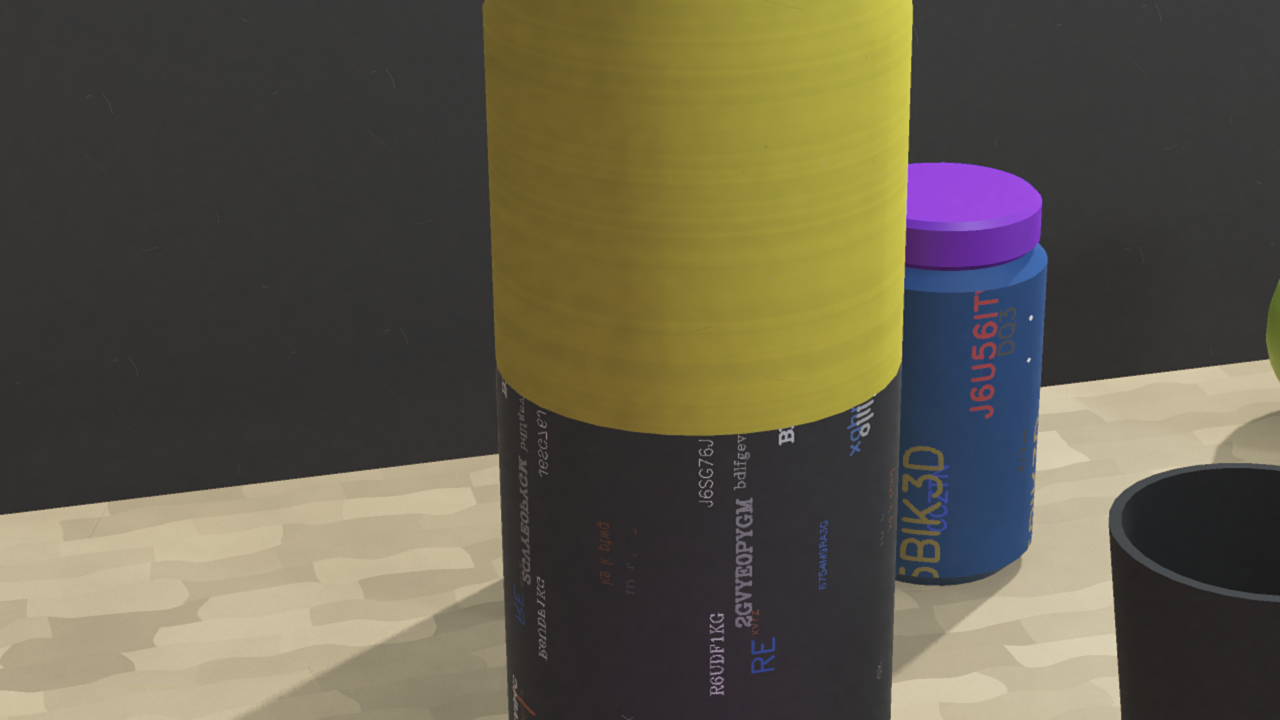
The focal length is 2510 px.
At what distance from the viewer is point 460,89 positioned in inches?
36.36

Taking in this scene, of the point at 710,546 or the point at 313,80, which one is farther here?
the point at 313,80

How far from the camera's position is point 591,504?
51.7 centimetres

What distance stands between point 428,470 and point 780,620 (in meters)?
0.34

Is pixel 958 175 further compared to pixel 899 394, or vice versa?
pixel 958 175

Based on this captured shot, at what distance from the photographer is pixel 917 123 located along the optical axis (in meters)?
0.98

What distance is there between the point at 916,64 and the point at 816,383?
0.48 meters

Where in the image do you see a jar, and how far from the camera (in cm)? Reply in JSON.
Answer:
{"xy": [968, 373], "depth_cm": 73.7}

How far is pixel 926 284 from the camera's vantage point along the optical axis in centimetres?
72.8

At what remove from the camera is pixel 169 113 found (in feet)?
2.95

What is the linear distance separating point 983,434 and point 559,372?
26.4 cm

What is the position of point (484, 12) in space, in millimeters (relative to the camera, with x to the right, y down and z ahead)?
(-31, -70, 508)

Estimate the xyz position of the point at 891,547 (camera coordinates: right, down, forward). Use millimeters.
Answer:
(55, 41, 547)

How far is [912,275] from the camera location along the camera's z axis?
73.0 cm

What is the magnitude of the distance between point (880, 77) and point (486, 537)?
1.128 feet

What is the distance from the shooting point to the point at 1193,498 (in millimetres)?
631

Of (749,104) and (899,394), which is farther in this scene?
(899,394)

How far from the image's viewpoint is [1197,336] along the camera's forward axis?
1.05 metres
